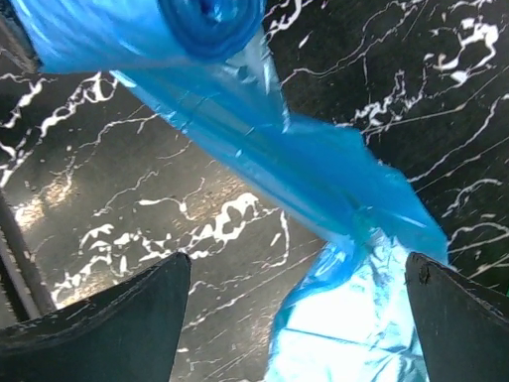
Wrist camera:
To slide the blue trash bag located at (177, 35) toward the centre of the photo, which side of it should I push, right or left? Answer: Left
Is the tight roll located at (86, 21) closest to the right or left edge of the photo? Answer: Left
